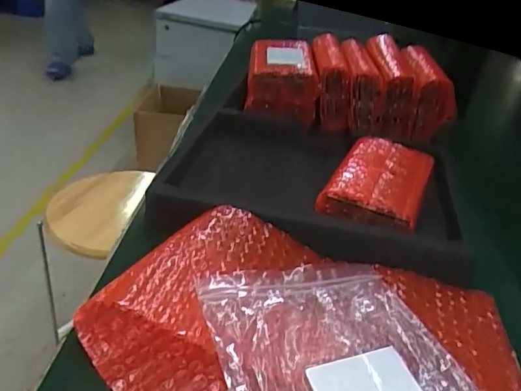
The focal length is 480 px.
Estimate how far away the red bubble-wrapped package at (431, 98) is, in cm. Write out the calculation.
Edge pixels: (415, 45), (427, 140)
Physical size: about 13.0 cm
Apparent size = sqrt((427 - 415)^2 + (140 - 45)^2) = 96 px
Depth = focal length * physical size / apparent size = 480 * 13.0 / 96 = 65.0 cm
